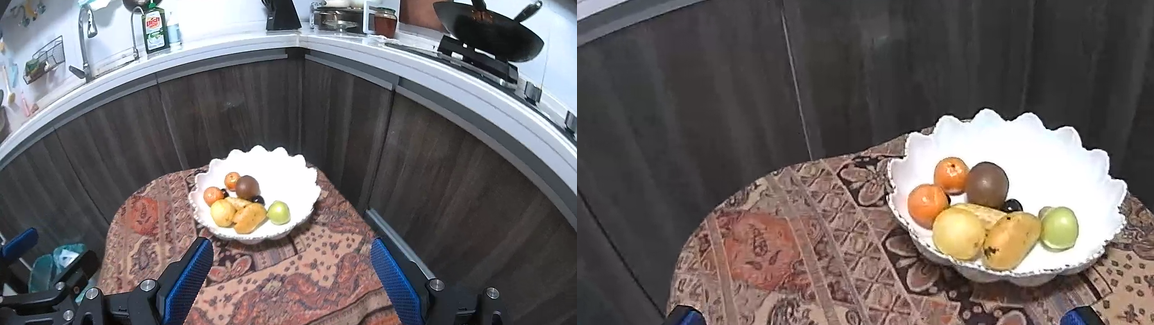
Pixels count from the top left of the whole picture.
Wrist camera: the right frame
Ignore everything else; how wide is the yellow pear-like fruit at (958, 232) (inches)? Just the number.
2.3
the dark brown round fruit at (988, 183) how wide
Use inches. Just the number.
2.1
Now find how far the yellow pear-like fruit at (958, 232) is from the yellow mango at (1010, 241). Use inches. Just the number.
2.2
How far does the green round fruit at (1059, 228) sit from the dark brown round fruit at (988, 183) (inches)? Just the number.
3.9
